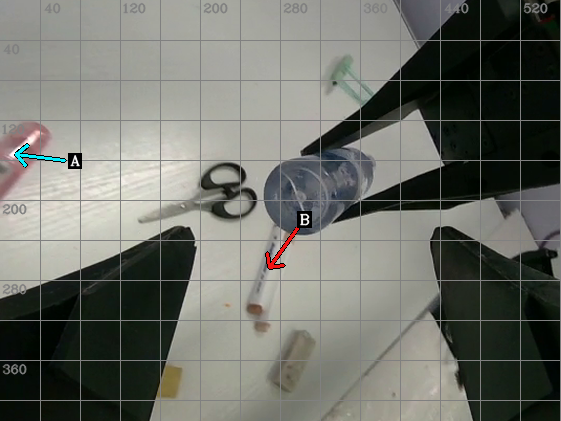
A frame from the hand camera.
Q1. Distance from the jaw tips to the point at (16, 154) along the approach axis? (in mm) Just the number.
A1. 123

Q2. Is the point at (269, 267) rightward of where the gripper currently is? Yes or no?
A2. no

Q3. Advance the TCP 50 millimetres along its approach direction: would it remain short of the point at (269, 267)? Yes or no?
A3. yes

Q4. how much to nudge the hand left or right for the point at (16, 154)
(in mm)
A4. left: 218

